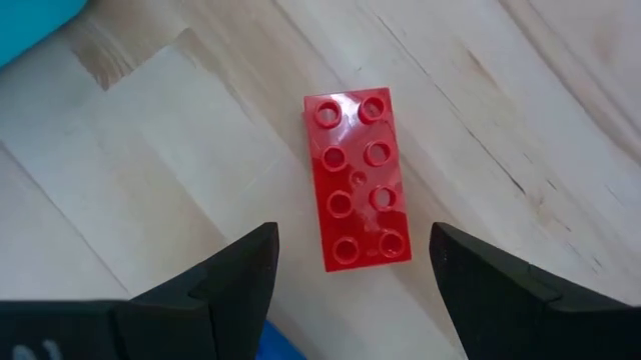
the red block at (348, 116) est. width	3.0 cm.
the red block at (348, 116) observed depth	11.3 cm.
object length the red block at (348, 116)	6.1 cm.
